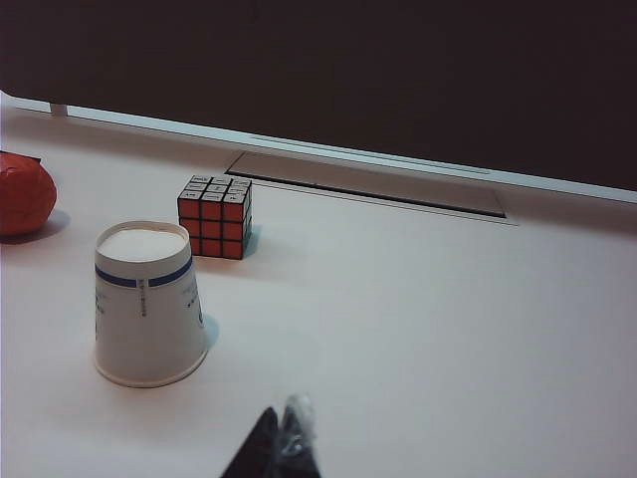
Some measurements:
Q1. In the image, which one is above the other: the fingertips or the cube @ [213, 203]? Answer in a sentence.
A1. In the image, the cube @ [213, 203] is above the fingertips.

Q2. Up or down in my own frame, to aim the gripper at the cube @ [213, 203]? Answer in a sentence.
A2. Go down.

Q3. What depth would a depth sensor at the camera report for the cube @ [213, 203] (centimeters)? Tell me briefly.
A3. Depth: 39.7 cm.

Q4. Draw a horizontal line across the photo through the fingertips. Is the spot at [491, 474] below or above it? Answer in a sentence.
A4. In the photo, the spot at [491, 474] is below the fingertips.

